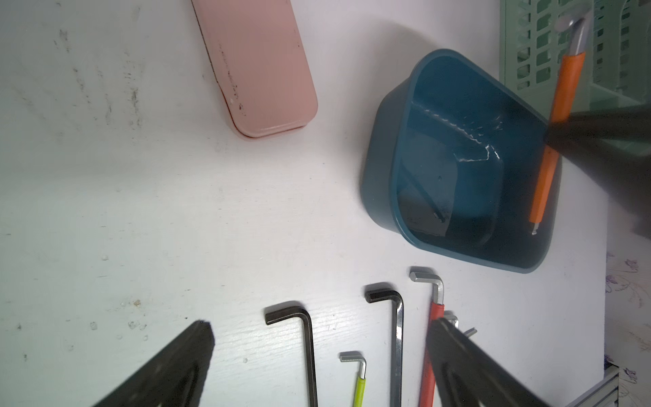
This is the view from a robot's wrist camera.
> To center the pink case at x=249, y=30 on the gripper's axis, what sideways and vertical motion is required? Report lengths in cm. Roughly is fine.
Left: 5 cm, then up: 12 cm.
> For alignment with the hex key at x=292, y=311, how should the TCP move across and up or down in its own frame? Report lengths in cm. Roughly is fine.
Left: 3 cm, then down: 9 cm.
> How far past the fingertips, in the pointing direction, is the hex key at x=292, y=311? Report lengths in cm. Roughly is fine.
Approximately 8 cm.
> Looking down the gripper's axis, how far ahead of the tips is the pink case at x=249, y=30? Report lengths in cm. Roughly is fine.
Approximately 14 cm.
